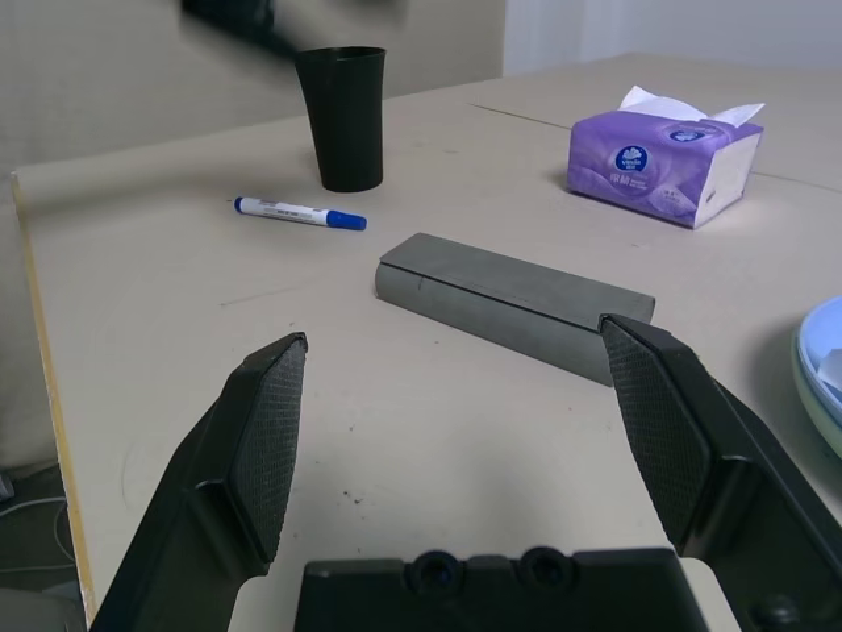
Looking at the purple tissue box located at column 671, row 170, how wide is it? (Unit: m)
It measures about 0.078m.
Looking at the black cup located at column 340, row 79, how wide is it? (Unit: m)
It measures about 0.066m.
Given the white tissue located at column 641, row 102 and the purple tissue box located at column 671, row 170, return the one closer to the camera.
the purple tissue box
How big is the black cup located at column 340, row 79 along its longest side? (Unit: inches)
That's around 5.3in.
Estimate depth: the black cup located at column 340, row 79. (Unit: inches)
That's 17.5in.
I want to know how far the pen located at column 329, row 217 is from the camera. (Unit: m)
Depth: 0.432m.
